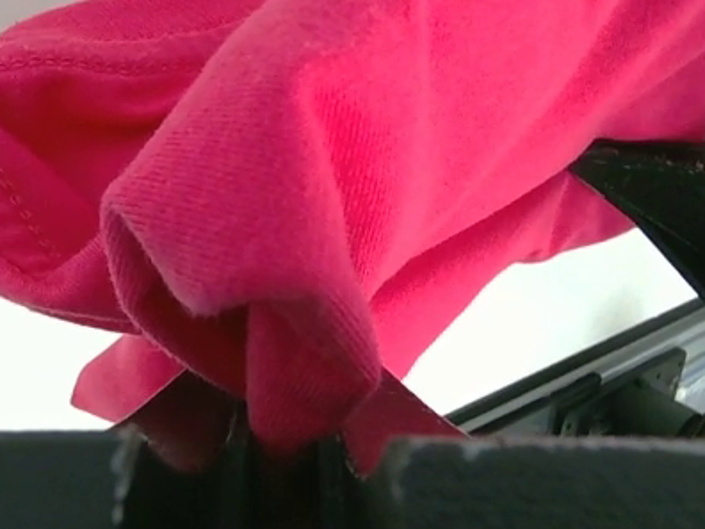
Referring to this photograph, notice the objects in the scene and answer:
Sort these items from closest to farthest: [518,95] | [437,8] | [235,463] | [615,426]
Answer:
[235,463] → [437,8] → [518,95] → [615,426]

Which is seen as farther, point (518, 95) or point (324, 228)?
point (518, 95)

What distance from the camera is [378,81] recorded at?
0.327ft

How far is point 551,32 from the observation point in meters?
0.135

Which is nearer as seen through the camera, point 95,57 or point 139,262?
point 139,262

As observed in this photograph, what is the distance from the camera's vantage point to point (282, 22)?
94 mm

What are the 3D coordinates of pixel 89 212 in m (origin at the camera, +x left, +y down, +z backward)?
(0.049, -0.009, -0.126)

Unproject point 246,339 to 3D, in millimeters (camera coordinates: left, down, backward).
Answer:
(15, 10, -95)

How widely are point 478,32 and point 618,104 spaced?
7.3 cm

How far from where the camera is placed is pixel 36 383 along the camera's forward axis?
0.297 meters

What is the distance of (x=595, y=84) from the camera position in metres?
0.163

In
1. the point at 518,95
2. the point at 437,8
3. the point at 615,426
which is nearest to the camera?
the point at 437,8

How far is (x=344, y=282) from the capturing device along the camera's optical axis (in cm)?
8.8

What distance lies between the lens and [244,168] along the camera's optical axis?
0.084 m

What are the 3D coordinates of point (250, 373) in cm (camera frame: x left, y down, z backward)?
(1.4, 1.4, -9.0)

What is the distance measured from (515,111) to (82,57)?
8.0 centimetres

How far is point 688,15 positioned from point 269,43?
114 mm

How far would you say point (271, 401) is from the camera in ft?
0.293

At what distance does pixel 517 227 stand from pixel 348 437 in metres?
0.143

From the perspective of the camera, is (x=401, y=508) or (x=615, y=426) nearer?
(x=401, y=508)

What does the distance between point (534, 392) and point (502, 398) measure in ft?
0.132

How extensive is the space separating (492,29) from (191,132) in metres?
0.062

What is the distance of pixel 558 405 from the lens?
0.604 m
